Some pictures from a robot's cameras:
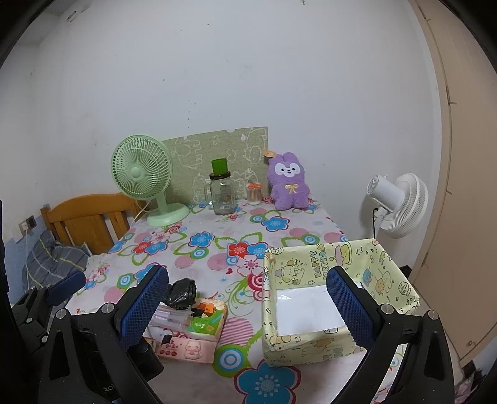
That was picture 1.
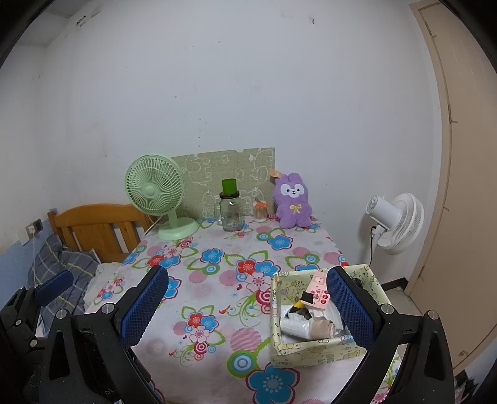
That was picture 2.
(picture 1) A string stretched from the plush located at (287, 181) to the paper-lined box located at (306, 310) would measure 44.7 cm.
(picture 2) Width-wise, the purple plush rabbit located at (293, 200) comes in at 12.8 cm.
